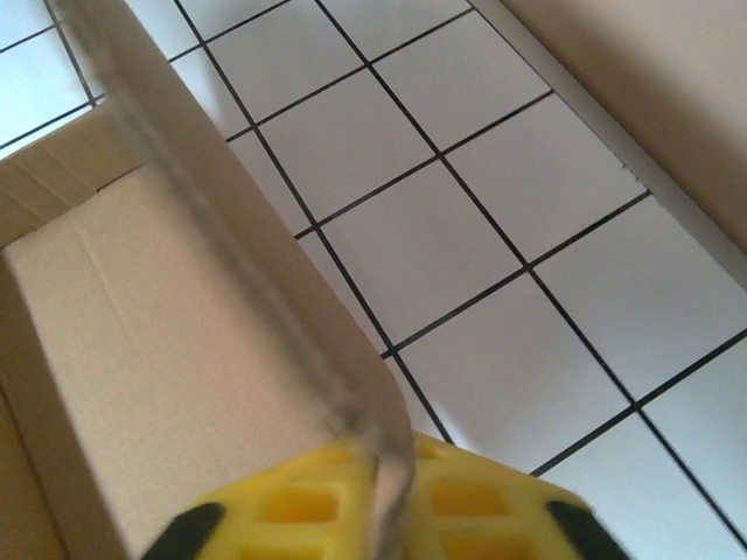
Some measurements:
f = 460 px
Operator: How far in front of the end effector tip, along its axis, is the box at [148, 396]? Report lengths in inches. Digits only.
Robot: 6
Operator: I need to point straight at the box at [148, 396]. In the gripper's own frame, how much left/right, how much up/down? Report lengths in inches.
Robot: left 6, down 5
